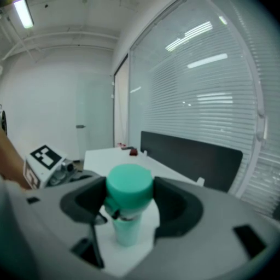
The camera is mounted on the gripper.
> nearer the camera? point (161, 211) or point (54, 164)
A) point (54, 164)
B) point (161, 211)
B
> Estimate the camera's range to the teal lid @ (128, 184).
A) 3.7cm
B) 7.9cm
B
> camera to point (106, 141) distance pls
A) 200.0cm
B) 392.5cm
A
> Point (157, 179) vs point (86, 141), which is nearer the lens?
A) point (86, 141)
B) point (157, 179)
B
> I want to know how far point (173, 144) is from the camera.
A) 32.6cm
B) 56.2cm
B
> Check: point (105, 130) nearer than 80cm to camera?
A) Yes
B) No
B
> how far is it point (157, 179) to the teal lid @ (128, 184)
A) 12.7cm
B) 6.4cm
C) 3.3cm
C
> So how far is point (86, 141) from point (173, 144)?
A) 113.3cm
B) 191.9cm
C) 549.9cm
D) 324.8cm
B
